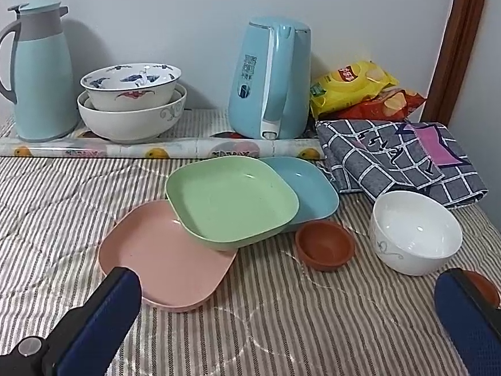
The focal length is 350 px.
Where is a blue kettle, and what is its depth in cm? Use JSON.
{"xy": [272, 79], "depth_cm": 49.9}
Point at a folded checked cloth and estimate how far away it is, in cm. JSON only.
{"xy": [401, 162], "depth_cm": 56.1}
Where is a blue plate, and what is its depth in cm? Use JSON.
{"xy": [309, 190], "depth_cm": 50.9}
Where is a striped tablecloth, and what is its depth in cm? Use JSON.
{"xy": [266, 373], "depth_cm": 28.5}
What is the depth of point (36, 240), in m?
0.35
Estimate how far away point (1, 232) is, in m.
0.35
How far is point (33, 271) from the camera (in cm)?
31.7
